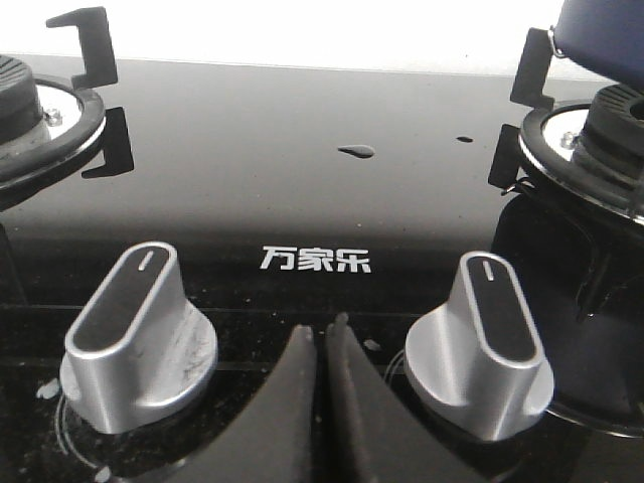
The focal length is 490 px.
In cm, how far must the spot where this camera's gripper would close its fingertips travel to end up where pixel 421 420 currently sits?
4.5

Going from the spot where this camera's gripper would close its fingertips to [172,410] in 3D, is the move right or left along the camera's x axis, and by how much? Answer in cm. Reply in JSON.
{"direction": "left", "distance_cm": 3.8}

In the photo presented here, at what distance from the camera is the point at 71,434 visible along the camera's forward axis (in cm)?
13.6

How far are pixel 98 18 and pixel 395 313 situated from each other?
262 mm

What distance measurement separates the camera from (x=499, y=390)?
12.2 centimetres

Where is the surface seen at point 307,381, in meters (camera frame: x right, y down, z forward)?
(-0.003, 0.028, 0.086)

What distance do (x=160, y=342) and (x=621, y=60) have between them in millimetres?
257

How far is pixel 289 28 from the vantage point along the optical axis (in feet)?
1.660

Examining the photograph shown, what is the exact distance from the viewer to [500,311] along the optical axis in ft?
0.426

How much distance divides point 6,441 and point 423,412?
0.114m

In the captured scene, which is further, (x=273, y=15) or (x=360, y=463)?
(x=273, y=15)

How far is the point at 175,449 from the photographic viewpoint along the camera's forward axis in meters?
0.136

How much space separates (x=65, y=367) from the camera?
0.129 meters

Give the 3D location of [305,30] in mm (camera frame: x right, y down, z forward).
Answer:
(-18, -194, 508)

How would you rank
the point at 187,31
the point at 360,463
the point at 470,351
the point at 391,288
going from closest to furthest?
the point at 360,463, the point at 470,351, the point at 391,288, the point at 187,31

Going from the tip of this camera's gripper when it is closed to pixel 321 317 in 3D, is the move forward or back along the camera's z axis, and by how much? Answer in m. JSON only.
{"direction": "forward", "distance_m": 0.065}

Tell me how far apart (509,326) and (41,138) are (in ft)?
0.857

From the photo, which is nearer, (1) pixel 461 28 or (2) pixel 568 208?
(2) pixel 568 208

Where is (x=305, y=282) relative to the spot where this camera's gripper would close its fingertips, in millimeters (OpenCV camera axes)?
(-6, -9, 81)

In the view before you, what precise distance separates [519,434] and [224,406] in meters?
0.084

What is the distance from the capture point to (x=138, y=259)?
0.458ft

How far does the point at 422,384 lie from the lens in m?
0.136

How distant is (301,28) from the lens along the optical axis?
0.506m

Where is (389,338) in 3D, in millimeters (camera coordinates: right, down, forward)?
(24, 41, 175)

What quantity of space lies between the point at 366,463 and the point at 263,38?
1.637 feet

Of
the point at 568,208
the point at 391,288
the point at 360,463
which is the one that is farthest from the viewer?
the point at 568,208

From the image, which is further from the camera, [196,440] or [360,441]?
[196,440]
